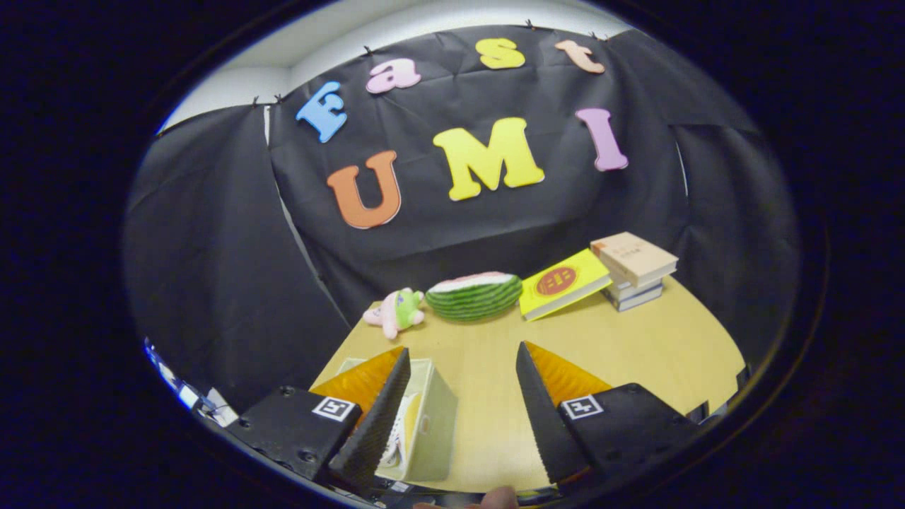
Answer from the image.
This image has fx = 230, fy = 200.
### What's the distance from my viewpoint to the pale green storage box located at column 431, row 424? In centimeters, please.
Around 25.6 centimeters

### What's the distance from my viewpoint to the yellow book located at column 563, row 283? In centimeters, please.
Around 59.8 centimeters

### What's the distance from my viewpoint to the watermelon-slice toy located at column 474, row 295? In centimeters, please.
Around 61.4 centimeters

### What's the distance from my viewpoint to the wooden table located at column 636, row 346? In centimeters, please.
Around 36.6 centimeters

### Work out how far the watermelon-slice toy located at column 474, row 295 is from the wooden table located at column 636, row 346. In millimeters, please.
Around 466 millimeters

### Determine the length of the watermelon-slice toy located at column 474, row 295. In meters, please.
Around 0.278 meters

